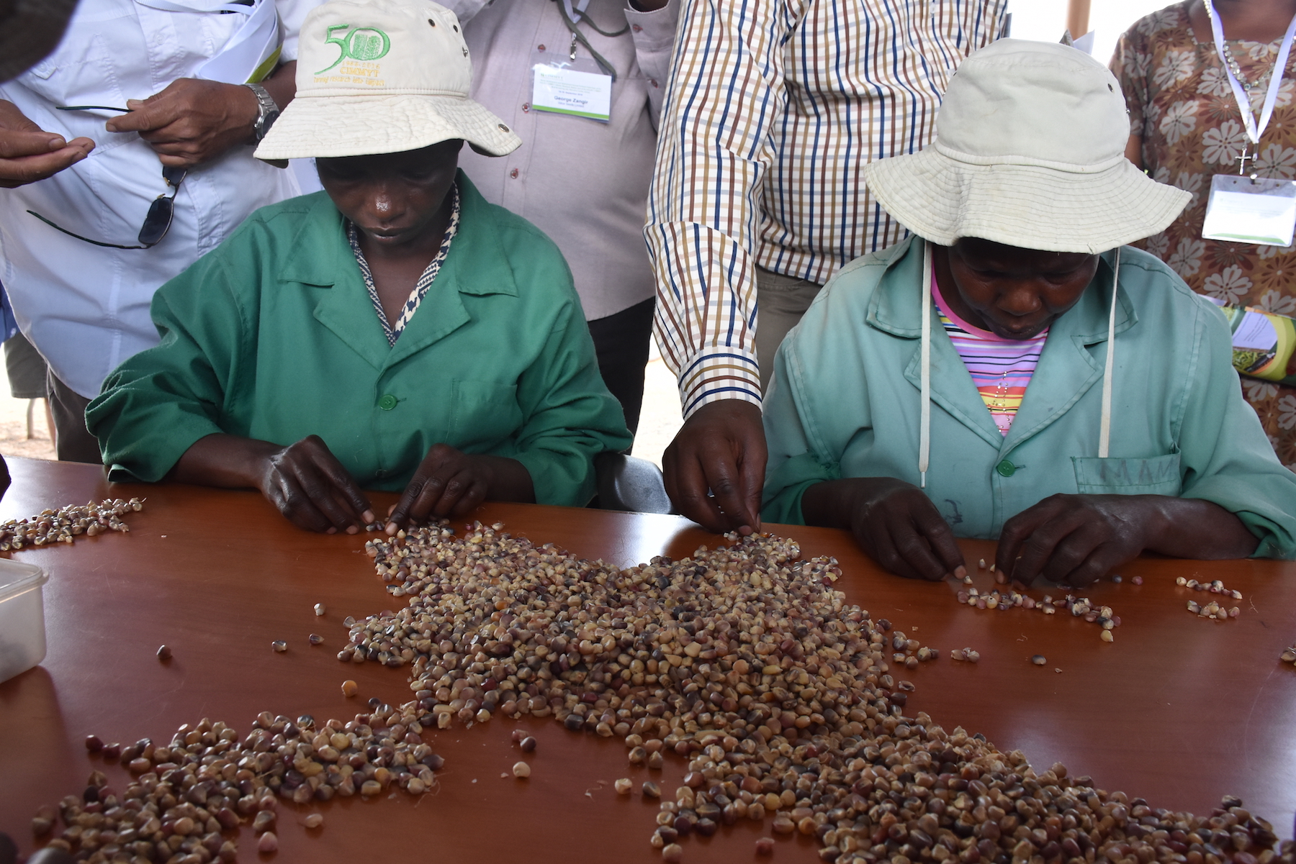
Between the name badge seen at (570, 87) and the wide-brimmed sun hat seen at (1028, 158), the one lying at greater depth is the name badge.
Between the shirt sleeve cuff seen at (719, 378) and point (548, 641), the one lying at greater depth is the shirt sleeve cuff seen at (719, 378).
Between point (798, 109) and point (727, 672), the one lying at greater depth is point (798, 109).
